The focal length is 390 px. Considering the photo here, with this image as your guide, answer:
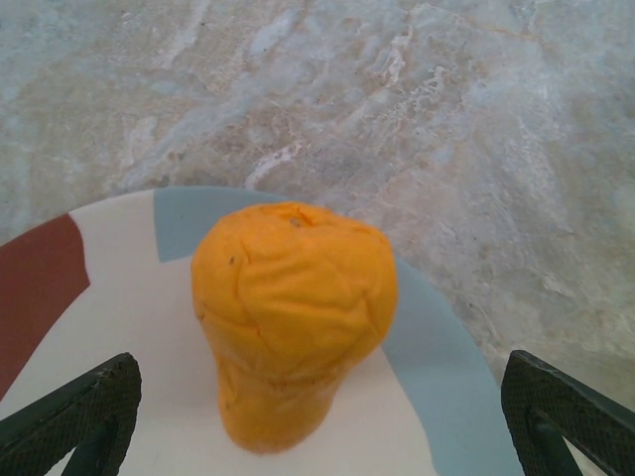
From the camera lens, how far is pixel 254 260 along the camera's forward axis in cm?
10.2

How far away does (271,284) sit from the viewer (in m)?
0.10

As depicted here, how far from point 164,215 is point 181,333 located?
5.1 centimetres

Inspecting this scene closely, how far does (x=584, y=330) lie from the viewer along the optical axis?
0.552ft

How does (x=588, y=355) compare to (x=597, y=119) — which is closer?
(x=588, y=355)

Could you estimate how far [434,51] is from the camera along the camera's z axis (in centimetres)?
21.1

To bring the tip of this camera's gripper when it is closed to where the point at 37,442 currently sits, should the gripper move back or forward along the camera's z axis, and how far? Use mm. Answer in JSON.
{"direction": "back", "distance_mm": 33}

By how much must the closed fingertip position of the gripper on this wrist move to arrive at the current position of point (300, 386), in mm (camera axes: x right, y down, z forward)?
(-6, 7, 10)

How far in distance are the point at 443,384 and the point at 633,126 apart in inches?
6.78

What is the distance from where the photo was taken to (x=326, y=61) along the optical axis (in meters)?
0.20

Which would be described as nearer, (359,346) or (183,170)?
(359,346)

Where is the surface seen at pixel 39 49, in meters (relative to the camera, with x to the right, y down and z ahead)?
(-0.143, -0.098, 0.198)

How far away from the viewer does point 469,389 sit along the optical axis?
0.16m

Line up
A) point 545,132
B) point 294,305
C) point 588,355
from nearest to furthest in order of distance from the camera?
1. point 294,305
2. point 588,355
3. point 545,132

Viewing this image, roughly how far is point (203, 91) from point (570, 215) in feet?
0.62

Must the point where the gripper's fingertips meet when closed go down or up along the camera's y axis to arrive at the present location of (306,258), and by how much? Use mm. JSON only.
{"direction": "up", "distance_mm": 28}

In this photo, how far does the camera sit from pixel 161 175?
180 millimetres

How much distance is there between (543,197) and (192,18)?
0.20 meters

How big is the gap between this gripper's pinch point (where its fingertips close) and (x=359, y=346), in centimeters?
1.4

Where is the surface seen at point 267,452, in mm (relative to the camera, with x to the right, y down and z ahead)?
(-18, 78, 142)

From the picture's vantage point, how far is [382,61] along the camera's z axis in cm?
20.7

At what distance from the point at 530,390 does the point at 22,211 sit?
20.3 centimetres

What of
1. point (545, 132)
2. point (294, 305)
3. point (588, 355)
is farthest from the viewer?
point (545, 132)

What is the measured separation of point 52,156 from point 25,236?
0.04m

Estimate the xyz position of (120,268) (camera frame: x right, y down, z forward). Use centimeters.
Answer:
(-8.2, 1.2, 16.1)

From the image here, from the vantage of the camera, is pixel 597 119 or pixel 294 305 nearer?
pixel 294 305

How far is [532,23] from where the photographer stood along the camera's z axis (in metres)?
0.22
